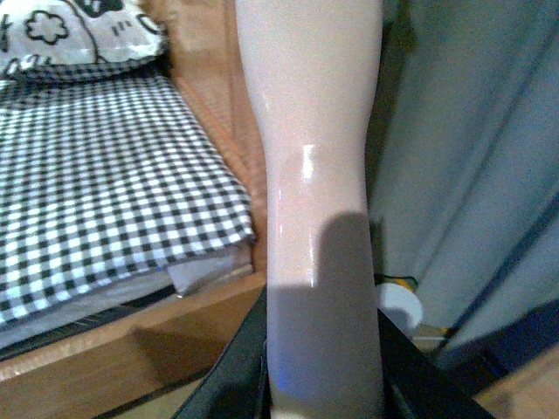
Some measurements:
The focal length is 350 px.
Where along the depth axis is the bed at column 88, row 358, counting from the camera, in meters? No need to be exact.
Roughly 0.38 m.

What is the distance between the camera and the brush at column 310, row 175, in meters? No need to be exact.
I'd estimate 0.08 m.

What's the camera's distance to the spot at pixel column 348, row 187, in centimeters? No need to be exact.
The depth is 8 cm.

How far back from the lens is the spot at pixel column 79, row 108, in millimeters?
Somewhere near 660 mm.

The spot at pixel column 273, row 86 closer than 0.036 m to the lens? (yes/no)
no

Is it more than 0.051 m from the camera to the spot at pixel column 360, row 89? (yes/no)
yes

